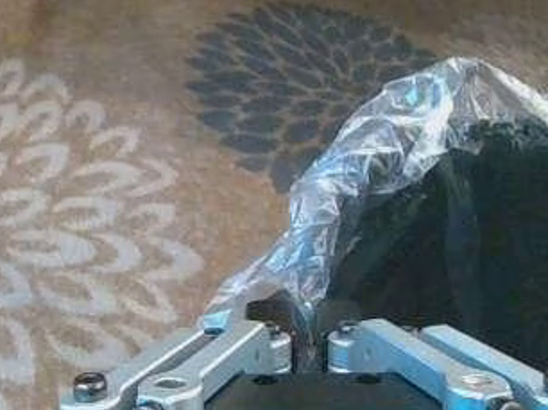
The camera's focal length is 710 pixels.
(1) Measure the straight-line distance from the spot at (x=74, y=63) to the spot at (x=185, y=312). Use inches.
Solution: Around 12.0 inches, point to point.
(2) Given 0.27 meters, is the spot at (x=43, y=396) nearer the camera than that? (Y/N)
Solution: N
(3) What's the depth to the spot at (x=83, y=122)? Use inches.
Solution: About 26.3 inches.
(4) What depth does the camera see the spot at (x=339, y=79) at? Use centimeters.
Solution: Approximately 83.4 centimeters.
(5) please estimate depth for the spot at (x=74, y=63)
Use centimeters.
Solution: Close to 71.8 centimeters.
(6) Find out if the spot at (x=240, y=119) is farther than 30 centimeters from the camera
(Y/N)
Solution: Y
